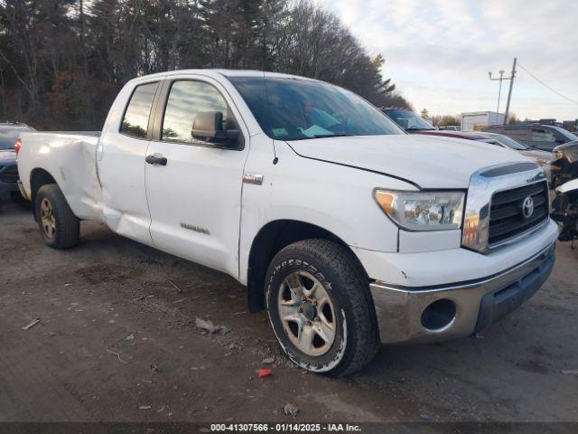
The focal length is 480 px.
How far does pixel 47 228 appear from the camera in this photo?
231 inches

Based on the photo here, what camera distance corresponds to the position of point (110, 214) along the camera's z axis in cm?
464

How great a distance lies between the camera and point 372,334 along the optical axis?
271cm

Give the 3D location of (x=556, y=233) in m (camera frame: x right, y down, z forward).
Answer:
(1.90, 0.12, 3.39)

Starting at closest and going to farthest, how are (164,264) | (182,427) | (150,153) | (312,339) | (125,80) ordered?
1. (182,427)
2. (312,339)
3. (150,153)
4. (164,264)
5. (125,80)

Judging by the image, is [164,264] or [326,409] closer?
[326,409]

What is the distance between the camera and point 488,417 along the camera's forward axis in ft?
8.58

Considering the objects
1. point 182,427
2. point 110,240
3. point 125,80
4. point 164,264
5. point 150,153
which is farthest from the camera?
point 125,80

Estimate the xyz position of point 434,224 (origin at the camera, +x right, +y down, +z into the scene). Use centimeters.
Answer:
(78, 4, 256)

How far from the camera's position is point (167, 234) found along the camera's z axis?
12.9 feet

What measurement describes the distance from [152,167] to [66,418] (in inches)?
79.8

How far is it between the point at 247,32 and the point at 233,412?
112ft

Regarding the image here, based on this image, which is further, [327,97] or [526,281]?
[327,97]

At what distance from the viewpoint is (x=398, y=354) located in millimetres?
3312

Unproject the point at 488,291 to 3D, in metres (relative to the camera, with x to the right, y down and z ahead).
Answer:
(1.08, 0.41, 2.60)

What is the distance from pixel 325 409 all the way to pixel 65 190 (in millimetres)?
4047

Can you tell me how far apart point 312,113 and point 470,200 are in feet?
4.99

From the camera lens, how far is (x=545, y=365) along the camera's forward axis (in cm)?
318

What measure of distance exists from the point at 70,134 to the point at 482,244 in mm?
4786

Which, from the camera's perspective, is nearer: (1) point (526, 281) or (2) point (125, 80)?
(1) point (526, 281)

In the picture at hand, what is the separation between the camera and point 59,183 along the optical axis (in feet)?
17.8

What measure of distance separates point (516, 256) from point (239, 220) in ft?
5.69

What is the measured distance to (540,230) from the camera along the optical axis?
10.8ft
